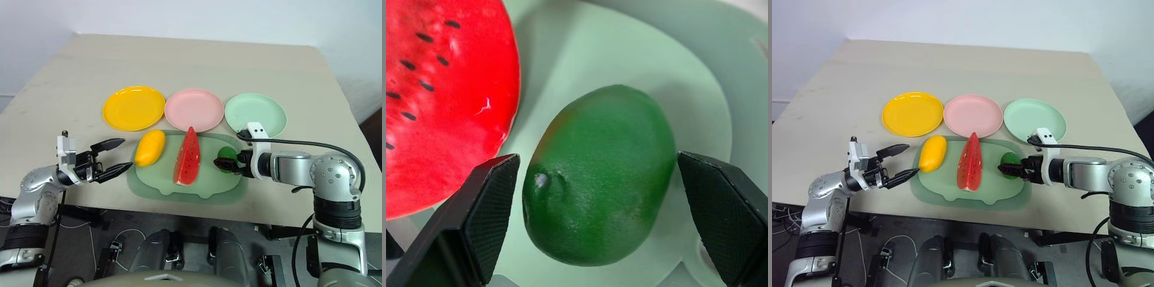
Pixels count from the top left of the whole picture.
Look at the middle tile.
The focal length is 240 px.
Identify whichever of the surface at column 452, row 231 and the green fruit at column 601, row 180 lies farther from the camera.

the green fruit at column 601, row 180

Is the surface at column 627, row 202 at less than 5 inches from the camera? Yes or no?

yes

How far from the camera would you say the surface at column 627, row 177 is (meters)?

0.080 meters

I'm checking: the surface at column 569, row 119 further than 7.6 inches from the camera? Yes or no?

no

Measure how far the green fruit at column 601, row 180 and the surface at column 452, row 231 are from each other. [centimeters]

4.6 centimeters

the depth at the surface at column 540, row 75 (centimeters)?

14.9 centimeters

